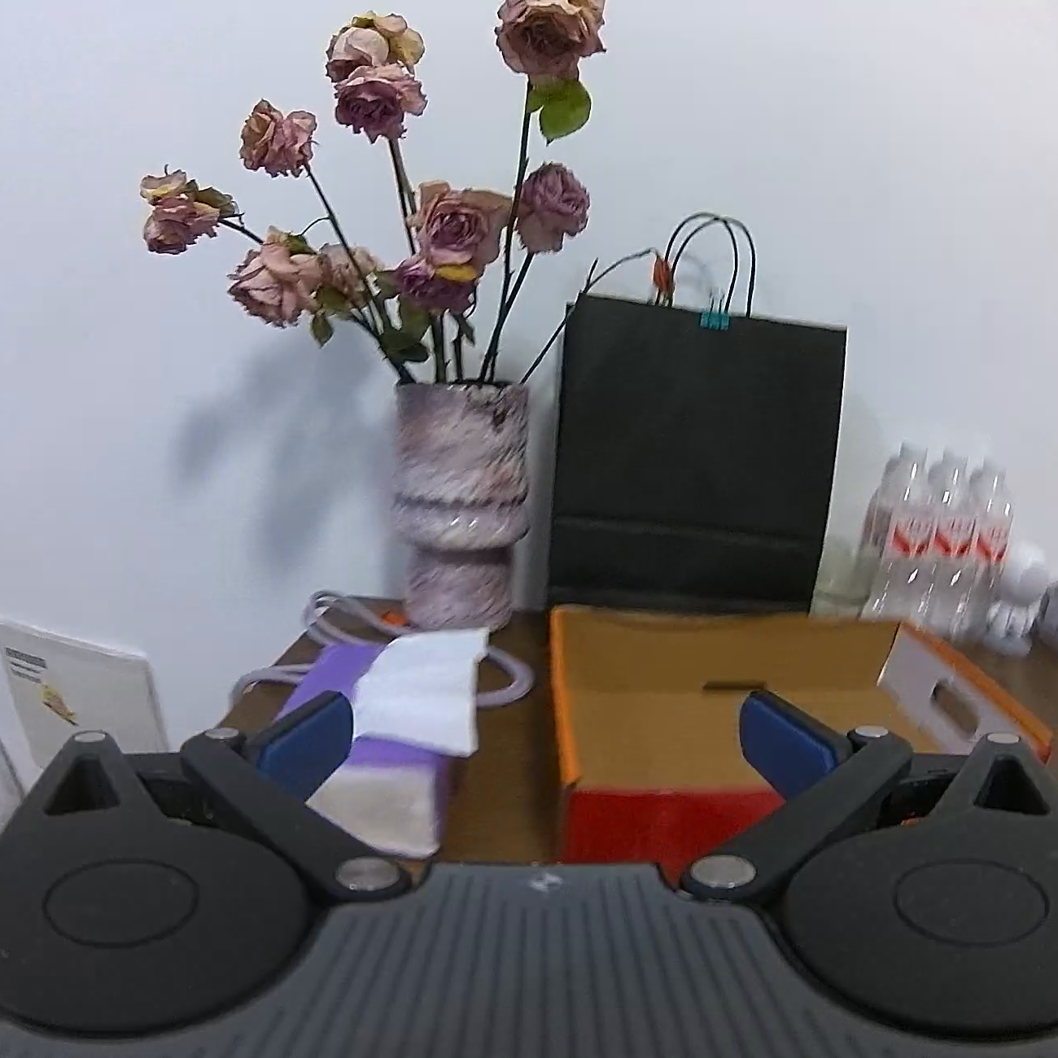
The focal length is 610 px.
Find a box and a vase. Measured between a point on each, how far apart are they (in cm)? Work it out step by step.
Box: pixel (648, 692), depth ≈ 50.4 cm
Vase: pixel (462, 439), depth ≈ 52.2 cm
Offset in the image plane ≈ 27.0 cm
Depth offset = 52.2 - 50.4 = 1.8 cm
Distance = √(offset in the image plane² + depth offset²) = √(27.0² + 1.8²) = 27.1 cm
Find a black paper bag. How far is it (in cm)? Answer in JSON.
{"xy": [697, 439], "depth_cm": 53.0}
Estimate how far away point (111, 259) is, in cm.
60.5
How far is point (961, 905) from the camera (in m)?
0.045
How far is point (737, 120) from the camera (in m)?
0.529
